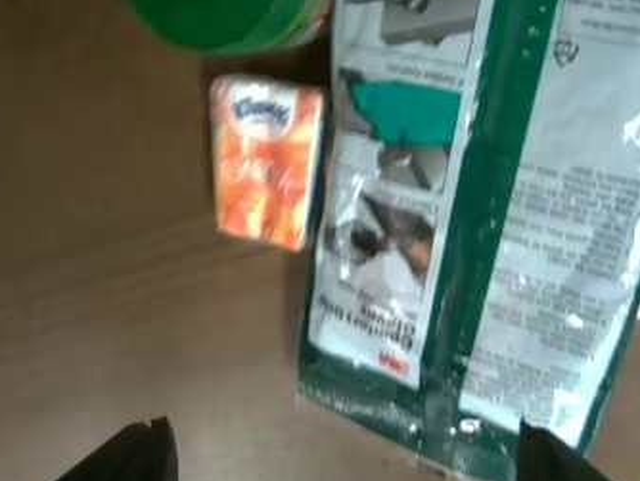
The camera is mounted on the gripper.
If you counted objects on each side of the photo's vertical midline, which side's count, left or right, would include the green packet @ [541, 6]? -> right
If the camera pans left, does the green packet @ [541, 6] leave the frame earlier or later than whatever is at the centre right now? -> earlier
